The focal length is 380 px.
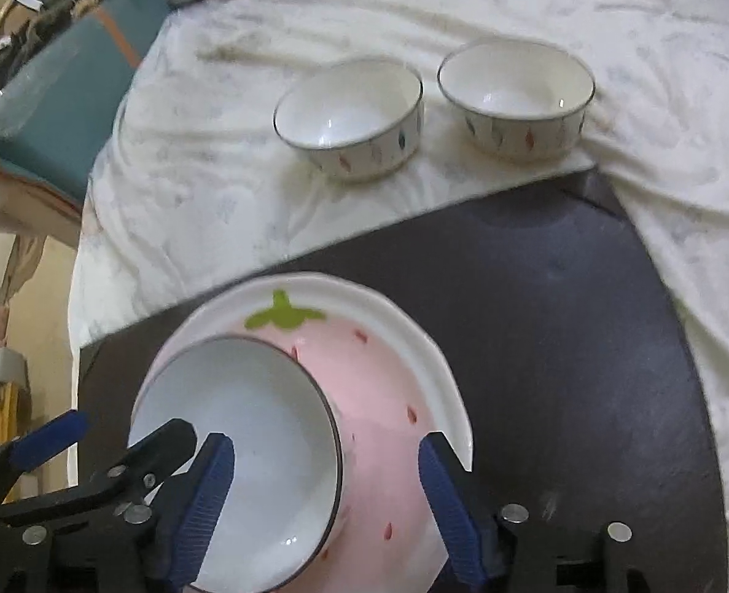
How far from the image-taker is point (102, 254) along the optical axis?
353 millimetres

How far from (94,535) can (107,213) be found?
0.431 m

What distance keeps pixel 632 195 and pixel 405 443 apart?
8.71 inches

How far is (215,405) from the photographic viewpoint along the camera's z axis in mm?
172

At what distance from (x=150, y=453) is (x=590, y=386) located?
208 millimetres

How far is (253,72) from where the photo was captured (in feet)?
1.297

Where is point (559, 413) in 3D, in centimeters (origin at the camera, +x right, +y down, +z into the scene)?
(10.5, 5.8, 17.5)

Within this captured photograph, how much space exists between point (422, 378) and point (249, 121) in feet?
1.076

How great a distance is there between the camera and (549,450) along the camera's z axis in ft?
0.552

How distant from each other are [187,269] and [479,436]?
0.261 m

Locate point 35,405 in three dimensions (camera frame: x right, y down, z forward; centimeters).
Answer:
(-132.6, 39.9, 105.5)

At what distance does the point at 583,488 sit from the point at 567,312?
97 mm

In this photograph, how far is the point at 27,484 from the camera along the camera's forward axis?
2.774 ft

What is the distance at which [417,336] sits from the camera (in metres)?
0.170

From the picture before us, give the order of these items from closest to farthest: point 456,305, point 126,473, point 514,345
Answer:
point 126,473 → point 514,345 → point 456,305

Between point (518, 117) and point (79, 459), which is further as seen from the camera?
point (79, 459)

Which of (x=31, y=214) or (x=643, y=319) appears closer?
(x=643, y=319)

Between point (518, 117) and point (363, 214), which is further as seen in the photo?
point (363, 214)

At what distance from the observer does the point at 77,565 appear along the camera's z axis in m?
0.044

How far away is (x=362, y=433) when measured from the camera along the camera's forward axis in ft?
0.622

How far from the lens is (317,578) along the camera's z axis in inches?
5.94

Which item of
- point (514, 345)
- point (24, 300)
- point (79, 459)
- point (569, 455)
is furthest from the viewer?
point (24, 300)

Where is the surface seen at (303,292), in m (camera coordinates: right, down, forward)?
(-0.033, -0.003, 0.202)
